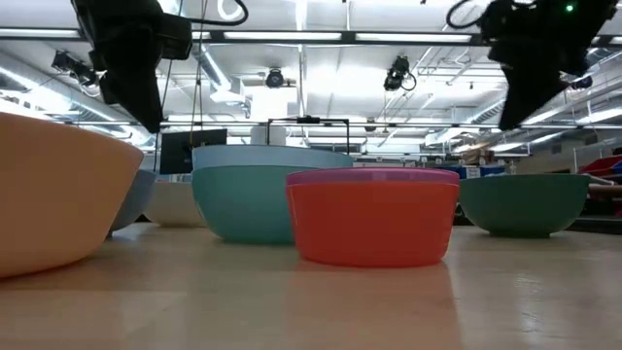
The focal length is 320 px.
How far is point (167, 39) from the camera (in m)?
0.381
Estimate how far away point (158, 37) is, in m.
0.376
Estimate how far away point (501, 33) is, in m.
0.363
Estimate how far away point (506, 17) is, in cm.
34.2
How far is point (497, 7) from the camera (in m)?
0.346
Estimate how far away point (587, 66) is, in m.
0.374
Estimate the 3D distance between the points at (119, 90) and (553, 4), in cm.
48.7
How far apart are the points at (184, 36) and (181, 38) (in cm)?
0.5
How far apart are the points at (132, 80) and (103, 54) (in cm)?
3.3
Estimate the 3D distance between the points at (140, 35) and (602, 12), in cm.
45.5
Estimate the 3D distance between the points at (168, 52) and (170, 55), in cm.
0.9
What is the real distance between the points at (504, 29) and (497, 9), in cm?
2.4
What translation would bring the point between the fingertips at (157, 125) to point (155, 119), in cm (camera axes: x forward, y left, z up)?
-2.1, -0.7, 0.4
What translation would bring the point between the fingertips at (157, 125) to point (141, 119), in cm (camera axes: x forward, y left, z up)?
0.9, 2.4, 1.0
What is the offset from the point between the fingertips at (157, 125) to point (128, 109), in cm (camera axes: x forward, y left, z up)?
0.7, 3.8, 2.1
